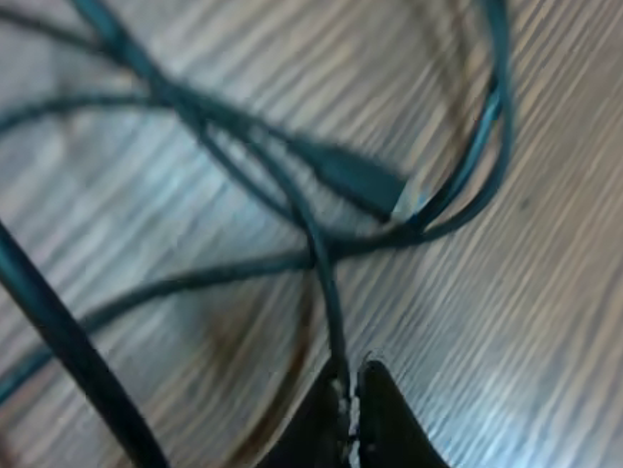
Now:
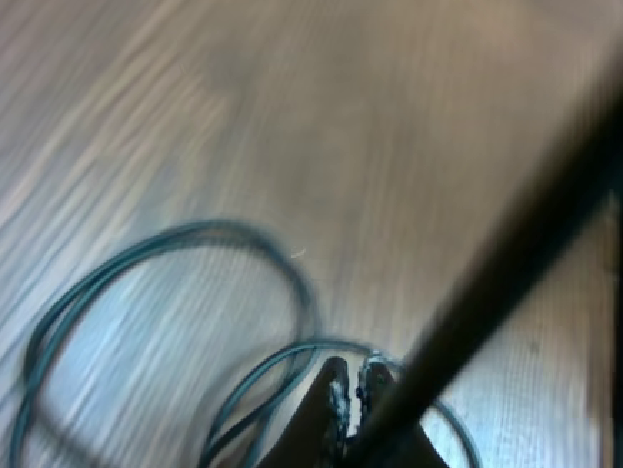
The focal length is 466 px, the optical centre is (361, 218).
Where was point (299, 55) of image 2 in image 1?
[541, 41]
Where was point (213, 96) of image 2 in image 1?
[365, 99]
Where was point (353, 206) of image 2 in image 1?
[550, 366]
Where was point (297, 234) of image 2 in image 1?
[439, 399]
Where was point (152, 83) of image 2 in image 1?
[264, 53]
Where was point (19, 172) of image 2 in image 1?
[2, 188]
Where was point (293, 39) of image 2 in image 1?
[540, 6]
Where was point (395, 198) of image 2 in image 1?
out of view
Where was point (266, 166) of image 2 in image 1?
[421, 259]
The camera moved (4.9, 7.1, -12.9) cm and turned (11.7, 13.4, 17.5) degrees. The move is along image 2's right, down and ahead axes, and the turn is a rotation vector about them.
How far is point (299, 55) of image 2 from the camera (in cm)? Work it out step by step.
Same point in image 1: (541, 41)
Lens distortion: small
With the camera's turn undone = (541, 41) rotated by (-11.7, -13.4, -17.5) degrees = (378, 123)
Shift in x = 378 - 299 = 79 px
Pixels from centre = 378 - 361 = 17 px
Depth = (focal length * move right - pixels from centre * move ahead) / shift = (466 * 4.9 - 17 * (-12.9)) / 79 = (2283.4 - (-219.3)) / 79 = 2502.7 / 79 = 31.7 cm
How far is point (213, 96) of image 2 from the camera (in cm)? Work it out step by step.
Same point in image 1: (365, 99)
Lens distortion: small
With the camera's turn undone = (365, 99) rotated by (-11.7, -13.4, -17.5) degrees = (235, 214)
Shift in y = 214 - 96 = 118 px
Pixels from centre = 214 - 218 = -4 px
Depth = (focal length * move down - pixels from centre * move ahead) / shift = (466 * 7.1 - (-4) * (-12.9)) / 118 = (3308.6 - 51.6) / 118 = 3257 / 118 = 27.6 cm
